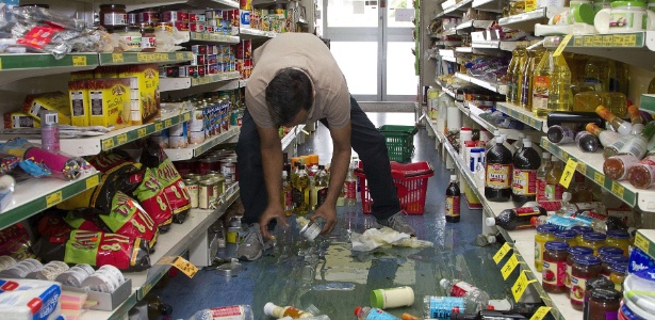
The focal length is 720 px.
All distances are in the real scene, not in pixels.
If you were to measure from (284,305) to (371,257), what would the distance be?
0.98m

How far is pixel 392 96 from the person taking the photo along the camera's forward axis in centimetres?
1556

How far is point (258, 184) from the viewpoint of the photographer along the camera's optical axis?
466 centimetres

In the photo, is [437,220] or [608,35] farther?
[437,220]

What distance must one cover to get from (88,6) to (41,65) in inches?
80.0

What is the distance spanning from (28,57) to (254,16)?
472 centimetres

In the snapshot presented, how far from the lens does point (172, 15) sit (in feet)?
15.2

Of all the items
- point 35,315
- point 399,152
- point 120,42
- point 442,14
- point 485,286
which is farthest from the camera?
point 442,14

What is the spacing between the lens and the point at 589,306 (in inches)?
89.2

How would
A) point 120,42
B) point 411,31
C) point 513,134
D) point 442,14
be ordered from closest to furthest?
1. point 120,42
2. point 513,134
3. point 442,14
4. point 411,31

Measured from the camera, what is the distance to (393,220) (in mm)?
5062

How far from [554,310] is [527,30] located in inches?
123

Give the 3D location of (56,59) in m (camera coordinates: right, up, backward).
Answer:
(-0.97, 0.36, -2.58)

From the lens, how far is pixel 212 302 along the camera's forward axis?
3801 millimetres

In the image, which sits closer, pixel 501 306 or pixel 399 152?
pixel 501 306

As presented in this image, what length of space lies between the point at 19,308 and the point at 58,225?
3.90 feet

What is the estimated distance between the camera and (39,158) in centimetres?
272

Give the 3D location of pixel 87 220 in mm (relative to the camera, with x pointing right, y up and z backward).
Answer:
(-1097, -276, -3301)

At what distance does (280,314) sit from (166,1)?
2341mm

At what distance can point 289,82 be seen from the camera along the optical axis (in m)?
3.54

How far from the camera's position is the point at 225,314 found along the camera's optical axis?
3.32 m

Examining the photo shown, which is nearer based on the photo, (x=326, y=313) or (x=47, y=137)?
(x=47, y=137)

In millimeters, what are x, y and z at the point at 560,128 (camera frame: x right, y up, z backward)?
(1058, 143, -3270)
